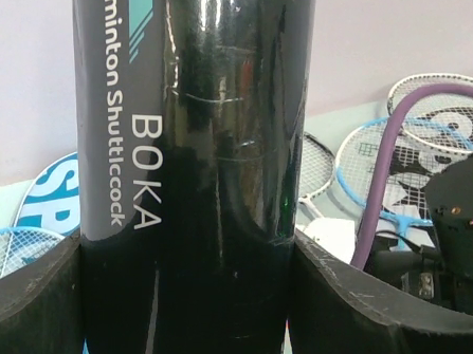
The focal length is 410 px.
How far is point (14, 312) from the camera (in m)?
0.076
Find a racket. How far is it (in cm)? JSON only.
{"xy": [5, 250], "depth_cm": 58.1}
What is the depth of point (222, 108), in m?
0.091
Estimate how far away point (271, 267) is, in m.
0.107
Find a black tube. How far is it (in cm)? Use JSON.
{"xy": [194, 20], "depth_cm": 8.6}
